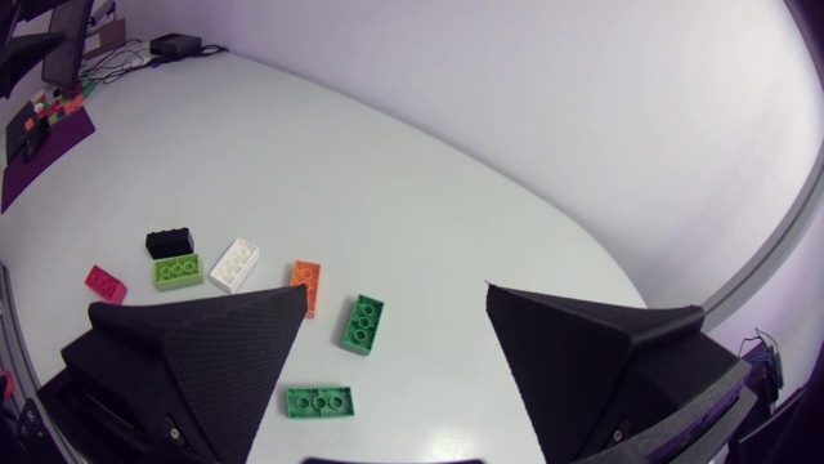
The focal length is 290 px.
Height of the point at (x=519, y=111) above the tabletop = 5.9 in
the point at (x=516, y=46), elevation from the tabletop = 10.7 in
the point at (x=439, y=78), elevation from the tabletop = 5.2 in
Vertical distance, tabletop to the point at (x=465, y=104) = 4.0 in
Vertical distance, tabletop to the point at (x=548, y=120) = 6.5 in
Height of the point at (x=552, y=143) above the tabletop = 4.8 in
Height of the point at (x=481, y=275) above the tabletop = 0.0 in
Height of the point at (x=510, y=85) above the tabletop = 7.5 in
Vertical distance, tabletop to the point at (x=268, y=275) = 0.0 in
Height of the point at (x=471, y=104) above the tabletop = 4.3 in
